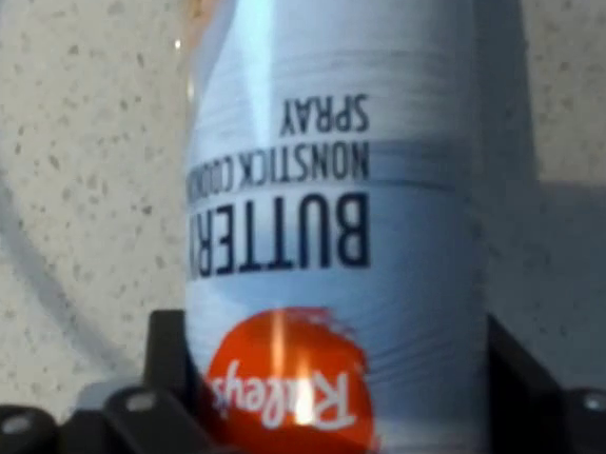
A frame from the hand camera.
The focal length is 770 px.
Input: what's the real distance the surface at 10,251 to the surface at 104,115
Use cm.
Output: around 4.6cm
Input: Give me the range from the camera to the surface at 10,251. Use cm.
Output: around 20.5cm
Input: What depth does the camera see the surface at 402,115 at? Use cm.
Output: around 13.6cm
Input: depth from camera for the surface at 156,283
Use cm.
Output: around 21.4cm
